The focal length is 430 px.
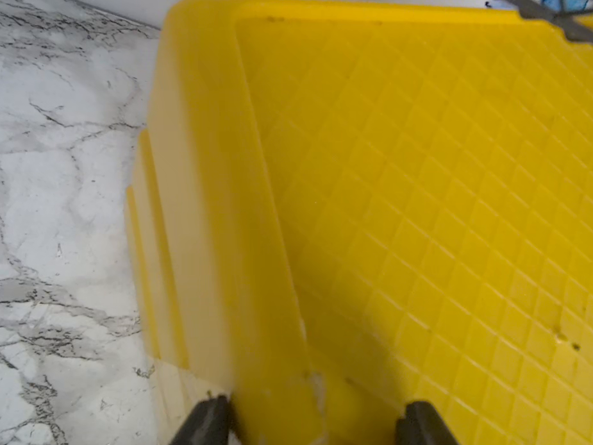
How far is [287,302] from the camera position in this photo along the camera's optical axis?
0.270 feet

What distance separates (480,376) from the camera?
0.10 meters

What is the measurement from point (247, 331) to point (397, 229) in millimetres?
43

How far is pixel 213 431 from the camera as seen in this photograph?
0.09m

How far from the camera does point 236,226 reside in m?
0.08

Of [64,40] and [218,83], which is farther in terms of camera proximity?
[64,40]

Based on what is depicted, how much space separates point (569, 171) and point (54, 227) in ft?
0.90

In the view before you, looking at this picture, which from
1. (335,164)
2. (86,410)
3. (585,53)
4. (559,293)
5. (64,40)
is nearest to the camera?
(335,164)

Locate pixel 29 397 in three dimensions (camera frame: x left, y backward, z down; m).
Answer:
(0.149, -0.257, 0.090)

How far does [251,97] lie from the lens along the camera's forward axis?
95 mm

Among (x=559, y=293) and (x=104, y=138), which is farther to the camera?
(x=104, y=138)

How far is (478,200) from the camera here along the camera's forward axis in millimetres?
116

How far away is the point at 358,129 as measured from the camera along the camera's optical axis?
10.6cm

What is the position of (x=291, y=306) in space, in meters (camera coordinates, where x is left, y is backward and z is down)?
(0.001, -0.083, 0.014)

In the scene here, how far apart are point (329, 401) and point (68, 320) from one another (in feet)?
0.76

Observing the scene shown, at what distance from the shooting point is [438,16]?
124mm

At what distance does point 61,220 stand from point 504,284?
259 mm

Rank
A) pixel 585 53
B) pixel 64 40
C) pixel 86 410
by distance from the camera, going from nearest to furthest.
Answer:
pixel 585 53 → pixel 86 410 → pixel 64 40

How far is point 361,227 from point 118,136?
0.812 ft

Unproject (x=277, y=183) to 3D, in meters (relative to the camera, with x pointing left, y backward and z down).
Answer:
(0.004, -0.093, -0.008)

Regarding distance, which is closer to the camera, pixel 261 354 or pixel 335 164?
pixel 261 354

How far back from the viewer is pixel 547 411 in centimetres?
11.0
